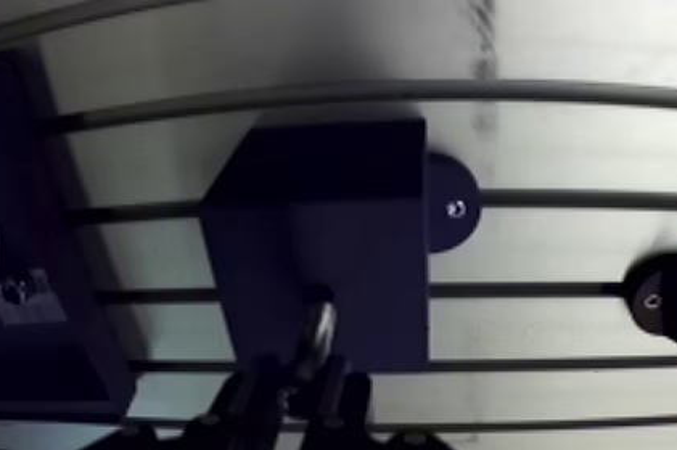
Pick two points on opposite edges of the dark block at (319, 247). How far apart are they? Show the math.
Real size ≈ 7.3 cm
Opposite edges: (210, 251), (427, 245)
Size in pixels = sqrt((427 - 210)^2 + (251 - 245)^2) = 217 px
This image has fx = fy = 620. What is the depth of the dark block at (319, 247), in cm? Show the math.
Distance from the camera = focal length * real size / size in pixels = 620 * 7.3 / 217 = 20.9 cm
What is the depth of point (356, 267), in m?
0.205
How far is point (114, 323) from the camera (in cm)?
31.6
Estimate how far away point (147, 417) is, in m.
0.364
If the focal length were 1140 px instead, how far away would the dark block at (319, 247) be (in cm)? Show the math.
Distance from the camera = focal length * real size / size in pixels = 1140 * 7.3 / 217 = 38.4 cm
